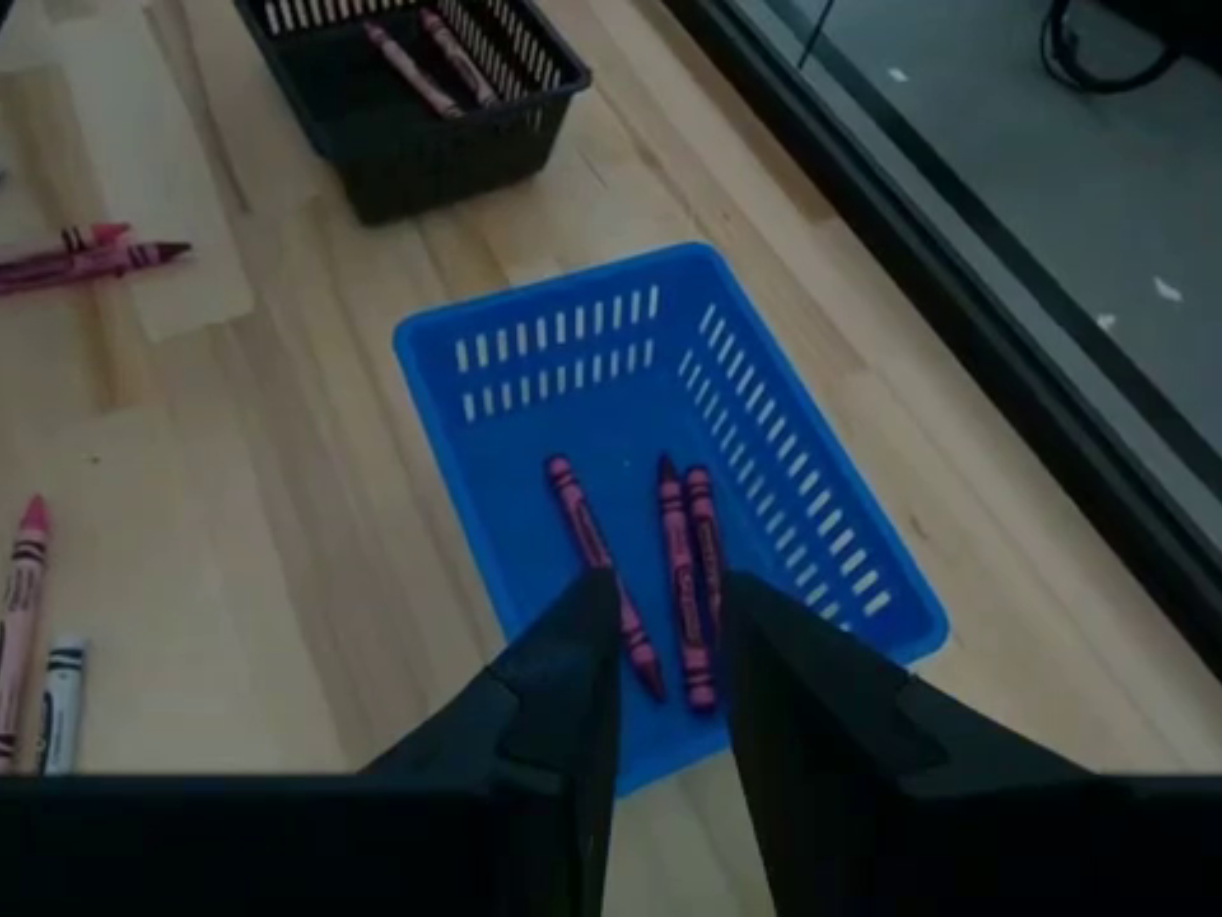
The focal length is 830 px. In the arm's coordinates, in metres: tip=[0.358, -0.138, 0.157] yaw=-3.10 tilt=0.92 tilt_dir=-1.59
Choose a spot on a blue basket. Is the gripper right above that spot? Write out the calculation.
Blue basket: at (798, 436)
Spot straight below the gripper: (586, 815)
Gap right in the picture ≈ 0.061 m
Gap up in the picture ≈ 0.104 m
Picture right, in the arm's axes = (cos(yaw), sin(yaw)) = (cos(-3.10), sin(-3.10)) = (-0.999, -0.042)
Picture up, in the arm's axes = (-sin(yaw), cos(yaw)) = (0.042, -0.999)
Move = gap right * picture right + gap up * picture up = 0.061 * (-0.999, -0.042) + 0.104 * (0.042, -0.999) = (-0.057, -0.106) m
New position = tip + move = (0.358, -0.138) + (-0.057, -0.106) = (0.301, -0.244) m
Distance to move = sqrt((-0.057)^2 + (-0.106)^2) = 0.120 m
Lined up (within 0.02 m)? 0.120 >= 0.02, so no
